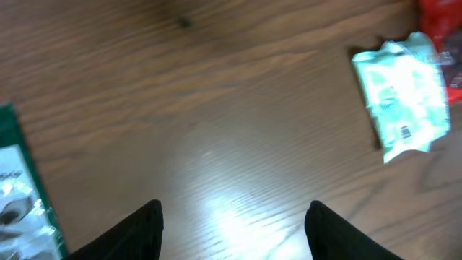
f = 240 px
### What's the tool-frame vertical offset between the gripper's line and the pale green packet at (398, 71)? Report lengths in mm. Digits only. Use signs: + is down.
-19

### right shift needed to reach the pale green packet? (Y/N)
Y.

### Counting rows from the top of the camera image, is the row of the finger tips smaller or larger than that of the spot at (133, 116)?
Larger.

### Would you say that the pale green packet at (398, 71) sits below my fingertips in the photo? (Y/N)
N.

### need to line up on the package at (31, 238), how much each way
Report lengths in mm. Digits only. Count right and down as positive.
-199, +125

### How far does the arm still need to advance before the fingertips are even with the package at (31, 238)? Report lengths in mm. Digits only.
88

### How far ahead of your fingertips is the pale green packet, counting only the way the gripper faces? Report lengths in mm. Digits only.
181

